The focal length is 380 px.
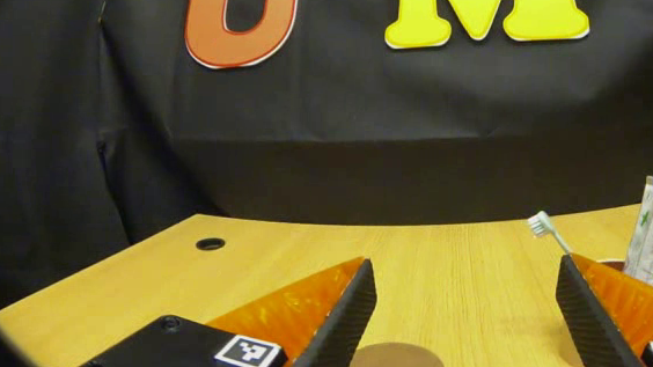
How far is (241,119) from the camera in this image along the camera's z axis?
649 mm

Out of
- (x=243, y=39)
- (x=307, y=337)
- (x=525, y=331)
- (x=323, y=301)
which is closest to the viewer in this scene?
(x=307, y=337)

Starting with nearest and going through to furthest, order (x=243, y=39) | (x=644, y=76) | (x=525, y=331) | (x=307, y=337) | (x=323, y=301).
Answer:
(x=307, y=337)
(x=323, y=301)
(x=525, y=331)
(x=644, y=76)
(x=243, y=39)

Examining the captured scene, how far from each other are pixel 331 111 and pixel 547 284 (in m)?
0.431

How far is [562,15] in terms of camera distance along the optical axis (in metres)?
0.437

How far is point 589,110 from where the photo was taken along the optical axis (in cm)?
46.2

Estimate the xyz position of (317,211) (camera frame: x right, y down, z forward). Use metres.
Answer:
(-0.017, 0.056, 0.665)

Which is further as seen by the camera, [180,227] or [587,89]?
[180,227]

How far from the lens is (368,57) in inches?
22.14

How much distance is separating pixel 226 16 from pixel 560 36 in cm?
60.4

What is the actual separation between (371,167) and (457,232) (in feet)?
0.601

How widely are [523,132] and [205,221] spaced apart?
0.613 metres

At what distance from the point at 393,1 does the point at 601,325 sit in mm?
595

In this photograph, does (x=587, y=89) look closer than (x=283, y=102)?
Yes

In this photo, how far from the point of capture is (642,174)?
0.467 metres

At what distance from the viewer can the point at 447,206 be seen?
59.0 centimetres

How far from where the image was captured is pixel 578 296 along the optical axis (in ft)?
0.347

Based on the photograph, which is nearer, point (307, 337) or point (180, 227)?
point (307, 337)

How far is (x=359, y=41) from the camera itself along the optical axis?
562 millimetres

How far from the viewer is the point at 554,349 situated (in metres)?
0.265

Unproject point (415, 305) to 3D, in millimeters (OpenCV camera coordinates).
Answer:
(87, 158, 392)

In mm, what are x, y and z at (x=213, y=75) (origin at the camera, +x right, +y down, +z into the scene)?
(-224, -208, 652)

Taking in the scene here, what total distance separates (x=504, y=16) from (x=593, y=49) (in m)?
0.164
